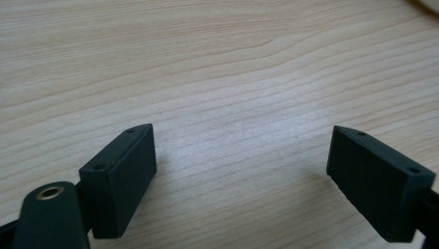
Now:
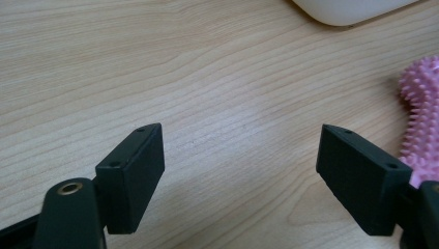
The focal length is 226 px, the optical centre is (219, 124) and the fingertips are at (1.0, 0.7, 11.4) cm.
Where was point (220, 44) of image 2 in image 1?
[320, 31]
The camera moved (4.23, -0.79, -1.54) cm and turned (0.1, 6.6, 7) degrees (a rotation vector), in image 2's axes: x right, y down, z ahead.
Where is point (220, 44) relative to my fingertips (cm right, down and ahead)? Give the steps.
In image 1: (320, 31)
Lens distortion: small
Corrected for the turn = (320, 31) rotated by (-0.1, -6.6, -7) degrees = (279, 26)
Parallax in x = 279 - 220 = 59 px
Pixels from centre = 279 - 219 = 60 px
Depth = (focal length * move right - pixels from centre * move ahead) / parallax = (226 * 4.23 - 60 * (-1.54)) / 59 = (955.98 - (-92.4)) / 59 = 1048.38 / 59 = 17.8 cm
Right of the camera = (x - centre x) * depth / focal length = (220 - 219) * 17.8 / 226 = 0.1 cm
Down from the camera = (y - centre y) * depth / focal length = (44 - 124) * 17.8 / 226 = -6.3 cm
Offset = (right, down, depth) - fingertips = (0.1, -6.3, 17.8) - (1.0, 0.7, 11.4) = (-0.9, -7.0, 6.4) cm
If I closed now, would that point be between the fingertips? no
